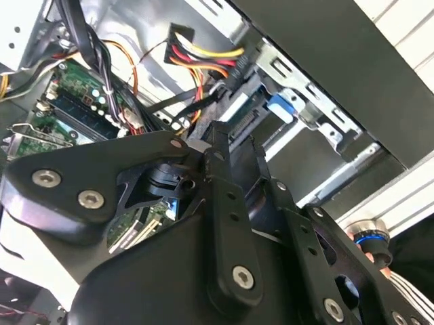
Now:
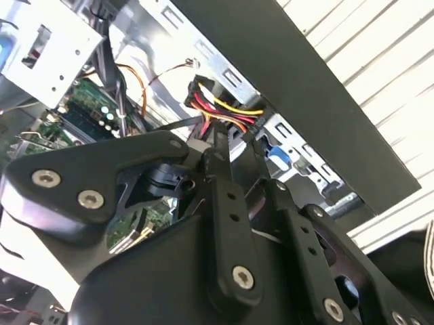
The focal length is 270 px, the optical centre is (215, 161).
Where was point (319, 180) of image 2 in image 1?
[331, 133]
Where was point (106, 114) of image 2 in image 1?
[98, 97]
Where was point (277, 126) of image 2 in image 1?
[273, 63]
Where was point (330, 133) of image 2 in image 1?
[339, 64]
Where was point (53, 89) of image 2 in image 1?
[11, 45]
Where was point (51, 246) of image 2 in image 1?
on the gripper
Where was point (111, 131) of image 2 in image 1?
[104, 115]
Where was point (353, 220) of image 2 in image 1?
[377, 179]
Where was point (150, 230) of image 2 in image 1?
[157, 223]
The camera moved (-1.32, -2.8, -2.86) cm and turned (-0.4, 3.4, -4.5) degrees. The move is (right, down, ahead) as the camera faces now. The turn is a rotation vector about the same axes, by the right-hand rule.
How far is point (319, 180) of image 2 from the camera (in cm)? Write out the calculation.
Match in image 1: (331, 133)
Lens distortion: small
Without the rotation = (331, 133) rotated by (0.4, -3.4, 4.5) degrees = (314, 140)
Disparity in y = 140 - 180 = -40 px
Pixels from centre = 140 - 161 = -21 px
Depth = (focal length * move down - pixels from centre * move ahead) / disparity = (270 * (-2.8) - (-21) * (-2.86)) / (-40) = (-756 - 60.06) / (-40) = -816.06 / (-40) = 20.4 cm
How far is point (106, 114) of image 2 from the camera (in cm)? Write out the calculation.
Match in image 1: (98, 97)
Lens distortion: small
Without the rotation = (98, 97) rotated by (0.4, -3.4, 4.5) degrees = (84, 83)
Disparity in y = 83 - 114 = -31 px
Pixels from centre = 83 - 161 = -78 px
Depth = (focal length * move down - pixels from centre * move ahead) / disparity = (270 * (-2.8) - (-78) * (-2.86)) / (-31) = (-756 - 223.08) / (-31) = -979.08 / (-31) = 31.6 cm
